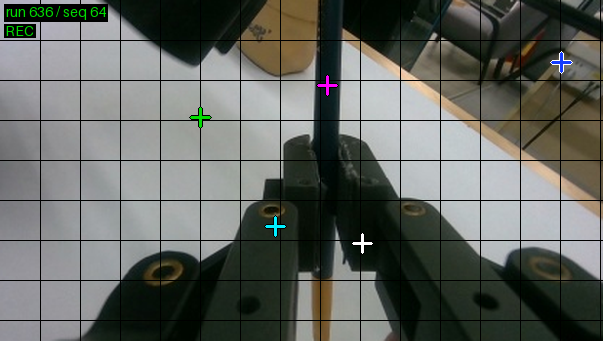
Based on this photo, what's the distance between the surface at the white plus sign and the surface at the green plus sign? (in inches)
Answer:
6.9 in
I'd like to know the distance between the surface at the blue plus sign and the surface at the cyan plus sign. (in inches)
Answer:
60.4 in
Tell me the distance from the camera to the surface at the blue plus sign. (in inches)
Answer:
46.2 in
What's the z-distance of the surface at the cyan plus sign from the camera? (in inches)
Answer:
2.7 in
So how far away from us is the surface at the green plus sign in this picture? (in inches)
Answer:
8.8 in
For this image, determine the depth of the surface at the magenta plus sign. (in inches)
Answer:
3.7 in
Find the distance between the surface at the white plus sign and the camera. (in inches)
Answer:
3.3 in
